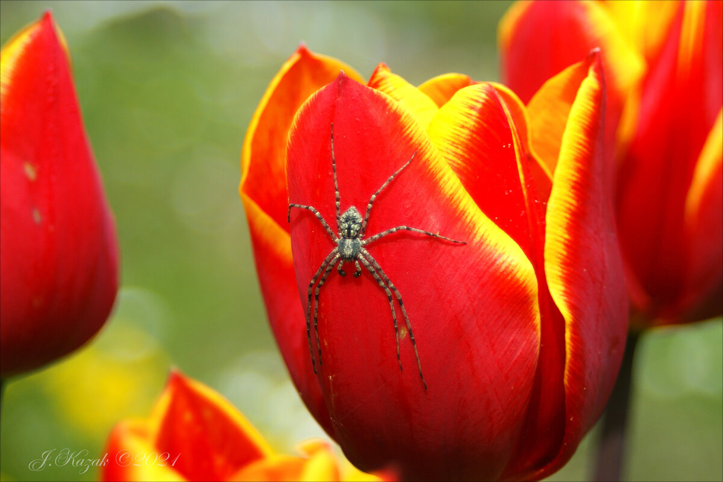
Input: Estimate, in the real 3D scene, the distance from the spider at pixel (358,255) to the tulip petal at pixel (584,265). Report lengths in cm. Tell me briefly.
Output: Roughly 3.1 centimetres.
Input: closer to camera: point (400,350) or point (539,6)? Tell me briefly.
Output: Point (400,350) is closest.
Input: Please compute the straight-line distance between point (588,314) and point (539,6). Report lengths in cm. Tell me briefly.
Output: Roughly 6.3 centimetres in a straight line.
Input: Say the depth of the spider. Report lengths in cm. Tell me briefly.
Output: Maybe 14.1 centimetres.
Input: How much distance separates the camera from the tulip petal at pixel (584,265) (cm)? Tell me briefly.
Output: About 14.7 centimetres.
